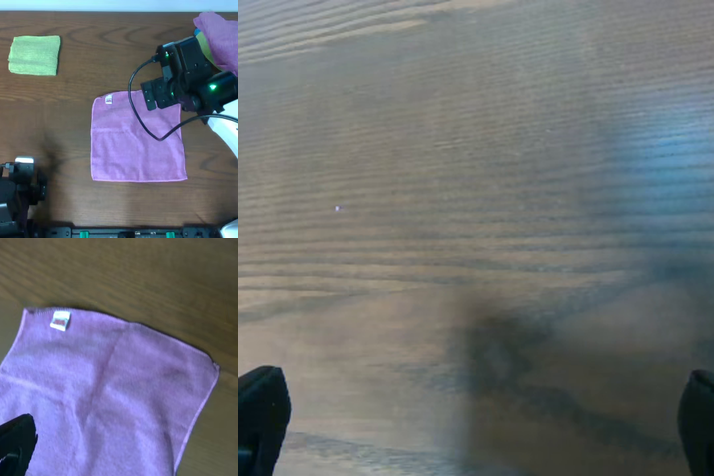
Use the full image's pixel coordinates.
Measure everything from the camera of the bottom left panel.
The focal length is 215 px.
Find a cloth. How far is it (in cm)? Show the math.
Location: (106, 390)
Edges: (0, 364), (186, 443)
Size in the image = sqrt((186 - 0)^2 + (443 - 364)^2) = 202 px
True size ≈ 28.4 cm
Distance = focal length * true size / size in the image = 215 * 28.4 / 202 = 30.2 cm
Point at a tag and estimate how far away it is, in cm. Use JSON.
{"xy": [61, 322], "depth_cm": 30.2}
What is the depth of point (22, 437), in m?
0.085
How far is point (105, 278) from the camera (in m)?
0.315
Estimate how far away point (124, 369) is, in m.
0.297
